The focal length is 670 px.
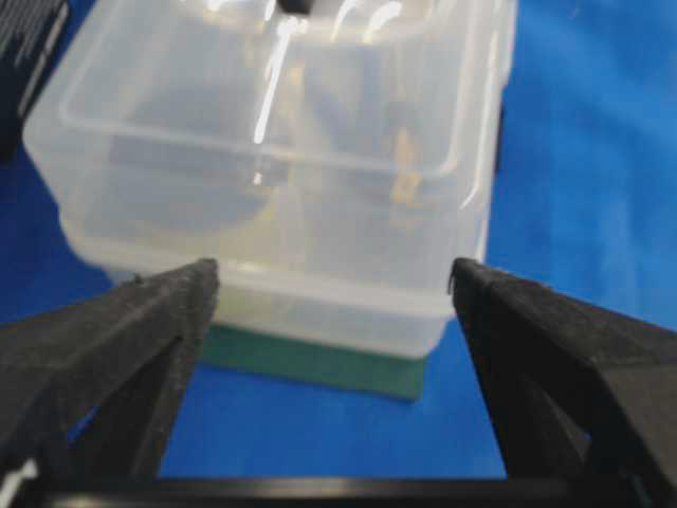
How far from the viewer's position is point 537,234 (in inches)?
15.17

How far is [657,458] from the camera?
0.09m

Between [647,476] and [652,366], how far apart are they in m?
0.01

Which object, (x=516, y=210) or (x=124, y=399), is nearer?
(x=124, y=399)

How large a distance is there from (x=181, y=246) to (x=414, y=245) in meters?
0.10

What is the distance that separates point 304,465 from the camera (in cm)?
31.9

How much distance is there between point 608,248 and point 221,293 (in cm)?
22.2

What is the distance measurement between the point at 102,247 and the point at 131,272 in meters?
0.02

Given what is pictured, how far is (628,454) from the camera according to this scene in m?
0.09

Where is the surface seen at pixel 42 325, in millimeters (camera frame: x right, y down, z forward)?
(-46, 12, 110)

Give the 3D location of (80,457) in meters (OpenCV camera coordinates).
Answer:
(-0.045, 0.038, 0.123)

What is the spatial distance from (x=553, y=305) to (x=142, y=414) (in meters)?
0.08

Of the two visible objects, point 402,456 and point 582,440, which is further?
point 402,456

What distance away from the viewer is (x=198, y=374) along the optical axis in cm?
34.4

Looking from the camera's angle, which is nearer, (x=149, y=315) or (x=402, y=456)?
(x=149, y=315)

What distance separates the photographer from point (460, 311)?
0.518ft

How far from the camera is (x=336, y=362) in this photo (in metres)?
0.34

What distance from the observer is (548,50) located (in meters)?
0.46

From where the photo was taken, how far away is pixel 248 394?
338mm

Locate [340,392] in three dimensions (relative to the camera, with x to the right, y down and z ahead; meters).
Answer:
(0.007, 0.071, 0.338)

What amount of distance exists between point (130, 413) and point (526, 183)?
323 mm
